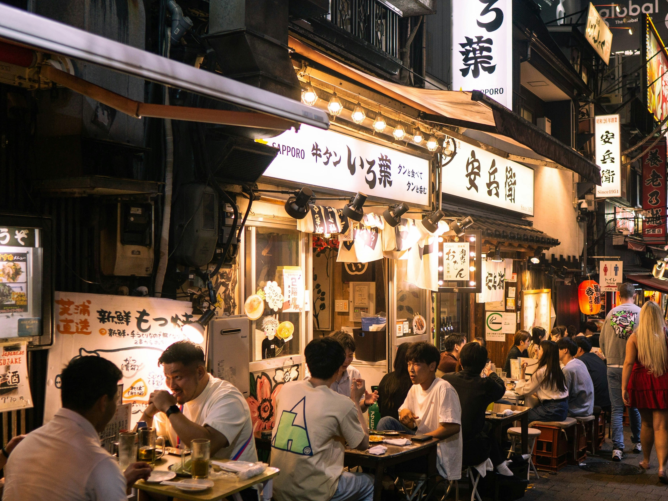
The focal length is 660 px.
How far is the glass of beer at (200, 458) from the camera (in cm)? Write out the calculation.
Edges: (200, 438), (200, 478)
Physical size ≈ 27.4 cm
Apparent size = 478 − 438 = 40 px
Distance = focal length × physical size / apparent size = 660 × 27.4 / 40 = 452.1 cm
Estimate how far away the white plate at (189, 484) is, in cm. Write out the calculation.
Edges: (170, 483), (213, 483)
Physical size ≈ 28.0 cm
Apparent size = 213 − 170 = 43 px
Distance = focal length × physical size / apparent size = 660 × 28.0 / 43 = 429.8 cm
